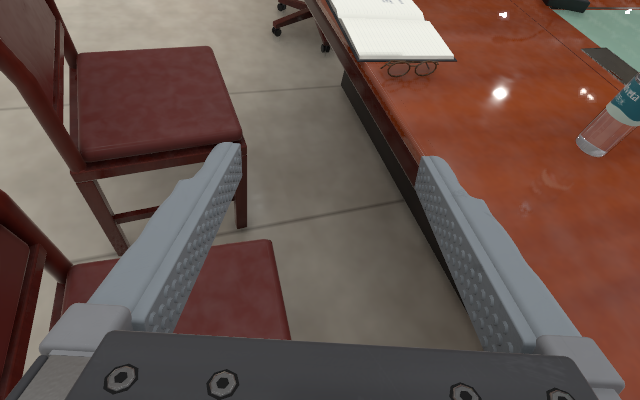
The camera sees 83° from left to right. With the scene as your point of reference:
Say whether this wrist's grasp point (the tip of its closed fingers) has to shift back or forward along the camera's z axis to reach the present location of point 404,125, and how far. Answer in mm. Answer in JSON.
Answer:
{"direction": "forward", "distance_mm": 506}

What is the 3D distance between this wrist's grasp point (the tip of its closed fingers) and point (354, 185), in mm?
1418

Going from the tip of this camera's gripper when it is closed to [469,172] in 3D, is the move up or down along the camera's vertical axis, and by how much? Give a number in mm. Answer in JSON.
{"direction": "up", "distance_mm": 31}

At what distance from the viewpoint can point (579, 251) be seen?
55.3 cm

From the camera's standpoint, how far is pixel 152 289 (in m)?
0.084

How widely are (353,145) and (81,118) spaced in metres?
1.111

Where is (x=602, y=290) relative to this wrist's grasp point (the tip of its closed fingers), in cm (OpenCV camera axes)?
(39.8, 14.5, 34.9)

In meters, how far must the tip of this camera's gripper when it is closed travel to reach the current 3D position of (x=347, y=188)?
1.398

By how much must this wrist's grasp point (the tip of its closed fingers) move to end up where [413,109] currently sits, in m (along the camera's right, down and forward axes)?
(0.177, -0.160, 0.536)

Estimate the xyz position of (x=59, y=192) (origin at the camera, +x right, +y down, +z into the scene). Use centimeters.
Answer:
(-95.6, -2.8, 132.9)

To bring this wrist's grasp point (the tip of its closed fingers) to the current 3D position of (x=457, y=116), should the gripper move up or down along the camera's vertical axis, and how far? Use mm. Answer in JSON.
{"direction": "up", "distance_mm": 148}

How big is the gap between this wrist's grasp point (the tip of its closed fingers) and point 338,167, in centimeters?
146.7

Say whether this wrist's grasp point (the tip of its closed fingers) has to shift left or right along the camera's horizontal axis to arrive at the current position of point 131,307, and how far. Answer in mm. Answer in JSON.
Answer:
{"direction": "left", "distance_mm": 45}

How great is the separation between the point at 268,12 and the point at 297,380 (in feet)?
8.658

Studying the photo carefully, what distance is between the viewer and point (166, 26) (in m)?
2.078

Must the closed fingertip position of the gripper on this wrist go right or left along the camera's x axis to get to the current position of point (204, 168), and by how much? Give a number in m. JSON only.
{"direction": "left", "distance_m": 0.049}

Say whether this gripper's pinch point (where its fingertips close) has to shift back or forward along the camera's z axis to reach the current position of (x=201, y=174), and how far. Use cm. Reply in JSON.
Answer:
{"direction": "back", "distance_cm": 3.4}

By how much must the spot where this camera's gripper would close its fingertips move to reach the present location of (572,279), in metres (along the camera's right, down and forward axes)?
(0.357, 0.130, 0.352)

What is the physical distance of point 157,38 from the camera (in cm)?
199.5

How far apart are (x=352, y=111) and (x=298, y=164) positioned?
0.491 m
